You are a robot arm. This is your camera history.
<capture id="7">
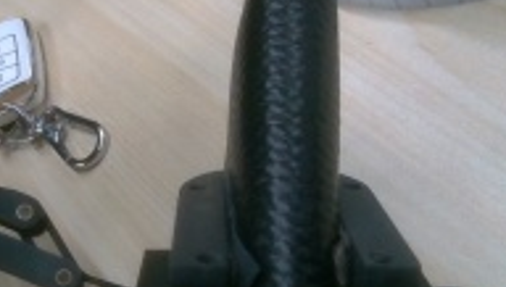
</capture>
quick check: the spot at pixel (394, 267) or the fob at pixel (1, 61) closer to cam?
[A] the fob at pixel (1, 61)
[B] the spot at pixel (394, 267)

[B]

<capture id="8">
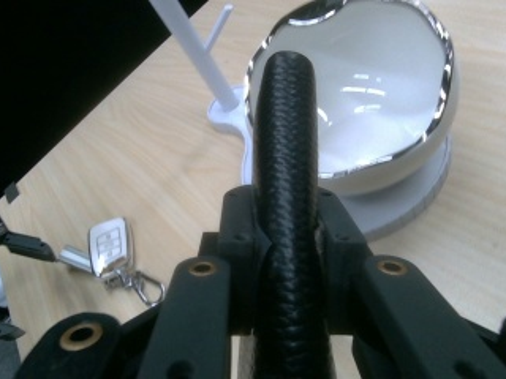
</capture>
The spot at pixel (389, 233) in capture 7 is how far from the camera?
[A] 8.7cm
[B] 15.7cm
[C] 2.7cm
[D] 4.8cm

[A]

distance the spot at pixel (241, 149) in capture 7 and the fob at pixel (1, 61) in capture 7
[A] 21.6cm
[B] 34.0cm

[A]

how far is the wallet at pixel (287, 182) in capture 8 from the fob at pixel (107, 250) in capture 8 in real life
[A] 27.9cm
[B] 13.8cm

[A]

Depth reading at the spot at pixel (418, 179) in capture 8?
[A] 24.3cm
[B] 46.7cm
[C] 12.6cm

[A]

